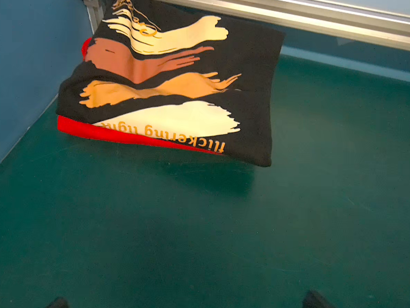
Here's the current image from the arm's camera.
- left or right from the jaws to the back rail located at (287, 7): Right.
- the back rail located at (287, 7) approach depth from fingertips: 30.2 centimeters.
